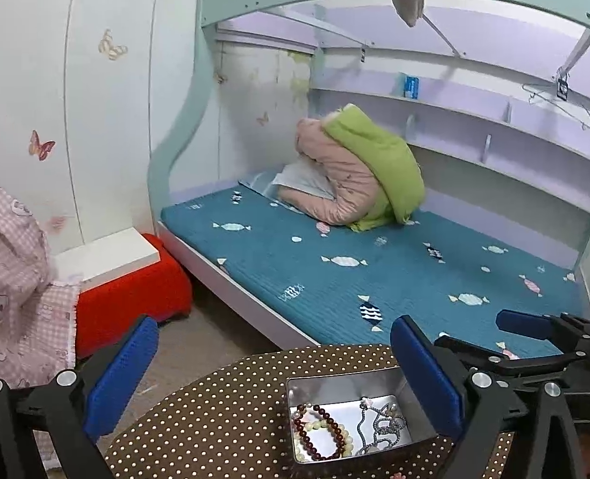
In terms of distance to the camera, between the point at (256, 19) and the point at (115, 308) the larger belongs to the point at (256, 19).
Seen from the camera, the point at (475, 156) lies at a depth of 50.8 inches.
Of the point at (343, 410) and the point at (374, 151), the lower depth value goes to the point at (343, 410).
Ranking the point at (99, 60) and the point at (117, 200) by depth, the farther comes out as the point at (117, 200).
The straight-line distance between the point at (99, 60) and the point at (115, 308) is 40.7 inches.
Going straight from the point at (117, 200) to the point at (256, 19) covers 46.7 inches.
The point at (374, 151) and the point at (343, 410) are 46.5 inches apart.
